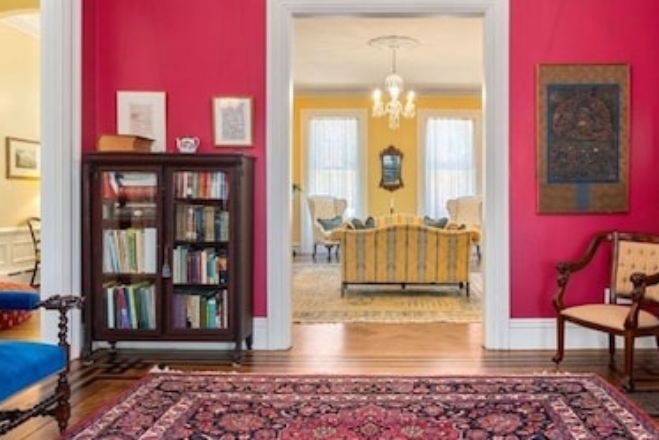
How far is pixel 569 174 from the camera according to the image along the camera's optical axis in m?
4.14

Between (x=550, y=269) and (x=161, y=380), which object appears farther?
(x=550, y=269)

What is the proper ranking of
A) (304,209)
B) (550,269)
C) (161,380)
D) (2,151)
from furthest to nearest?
(304,209) → (2,151) → (550,269) → (161,380)

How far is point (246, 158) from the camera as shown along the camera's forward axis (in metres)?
4.15

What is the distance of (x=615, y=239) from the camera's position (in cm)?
394

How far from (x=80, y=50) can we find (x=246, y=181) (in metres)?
1.51

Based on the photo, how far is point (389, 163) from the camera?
418 inches

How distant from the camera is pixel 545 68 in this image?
412 centimetres

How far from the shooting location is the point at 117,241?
4237 millimetres

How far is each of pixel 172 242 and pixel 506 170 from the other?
2.47m

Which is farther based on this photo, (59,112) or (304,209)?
(304,209)

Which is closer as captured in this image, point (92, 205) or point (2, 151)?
point (92, 205)

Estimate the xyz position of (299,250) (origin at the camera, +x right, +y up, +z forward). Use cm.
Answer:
(-53, -55, 1090)

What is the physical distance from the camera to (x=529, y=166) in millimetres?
4185

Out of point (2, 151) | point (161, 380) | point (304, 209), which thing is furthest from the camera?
point (304, 209)

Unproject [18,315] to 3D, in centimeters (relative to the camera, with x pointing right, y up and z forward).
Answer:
(-267, -82, 532)

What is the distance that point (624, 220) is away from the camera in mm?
4131

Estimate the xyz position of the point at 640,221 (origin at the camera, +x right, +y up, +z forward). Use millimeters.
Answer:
(2346, -14, 4131)

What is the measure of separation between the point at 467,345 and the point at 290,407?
174 centimetres

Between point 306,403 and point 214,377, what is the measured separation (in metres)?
0.74

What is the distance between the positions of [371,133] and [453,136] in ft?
4.99

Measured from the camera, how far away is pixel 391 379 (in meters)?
3.49

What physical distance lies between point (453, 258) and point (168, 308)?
328 centimetres
